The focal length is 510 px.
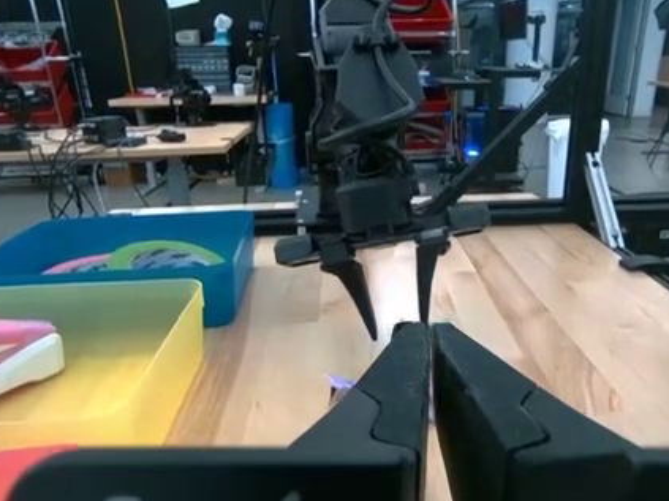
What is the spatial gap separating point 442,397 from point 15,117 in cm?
289.1

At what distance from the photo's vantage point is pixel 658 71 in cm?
422.2

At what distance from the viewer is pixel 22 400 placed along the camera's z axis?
16.21 inches

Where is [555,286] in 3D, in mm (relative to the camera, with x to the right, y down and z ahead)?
(246, 40, 544)

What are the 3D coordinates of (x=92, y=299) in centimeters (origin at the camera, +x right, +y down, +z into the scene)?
(-20.4, 4.2, 45.4)

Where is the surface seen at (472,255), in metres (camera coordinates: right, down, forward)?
(0.179, 0.006, 0.649)

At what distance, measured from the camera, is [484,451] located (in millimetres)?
67

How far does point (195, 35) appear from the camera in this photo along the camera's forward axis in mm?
3777

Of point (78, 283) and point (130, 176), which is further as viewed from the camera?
point (130, 176)

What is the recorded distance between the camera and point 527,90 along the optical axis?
3.432m

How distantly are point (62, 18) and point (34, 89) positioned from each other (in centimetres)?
164.4

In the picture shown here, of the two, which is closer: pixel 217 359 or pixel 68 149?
pixel 217 359

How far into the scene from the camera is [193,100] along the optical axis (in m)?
2.882

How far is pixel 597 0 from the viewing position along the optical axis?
0.642 meters

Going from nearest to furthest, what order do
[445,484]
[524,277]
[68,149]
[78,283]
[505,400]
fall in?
1. [505,400]
2. [445,484]
3. [78,283]
4. [524,277]
5. [68,149]

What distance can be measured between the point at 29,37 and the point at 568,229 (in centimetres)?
432.5

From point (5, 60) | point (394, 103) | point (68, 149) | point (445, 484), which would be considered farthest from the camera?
point (5, 60)

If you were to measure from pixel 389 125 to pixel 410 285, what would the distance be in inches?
9.86

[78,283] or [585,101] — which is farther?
[585,101]

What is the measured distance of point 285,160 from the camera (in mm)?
3616

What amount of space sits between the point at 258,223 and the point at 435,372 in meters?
0.687

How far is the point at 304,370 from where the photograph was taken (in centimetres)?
42.7

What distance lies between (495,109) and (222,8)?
6.789 feet
